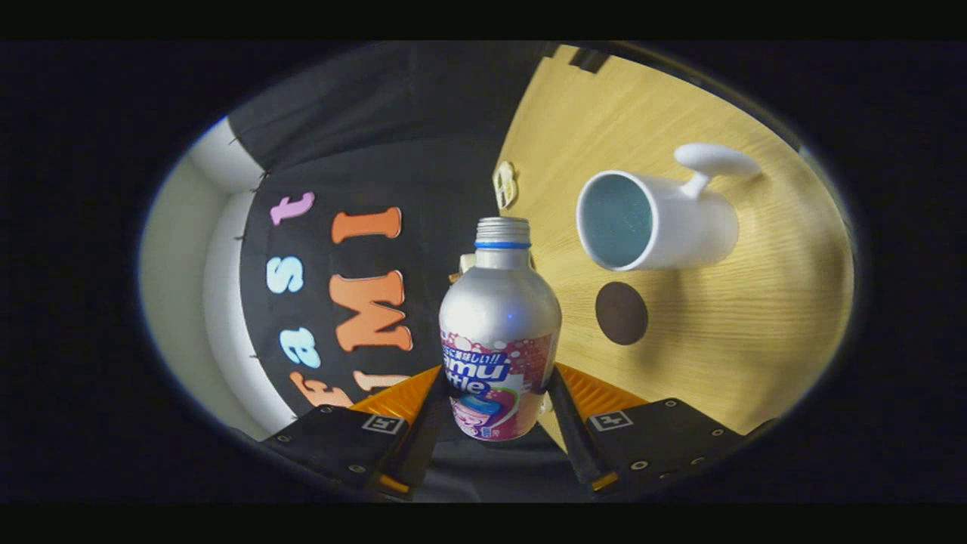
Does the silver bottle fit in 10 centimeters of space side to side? Yep.
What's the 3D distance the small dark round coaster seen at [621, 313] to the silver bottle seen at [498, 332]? About 20.5 centimeters.
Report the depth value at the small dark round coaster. About 24.6 centimeters.
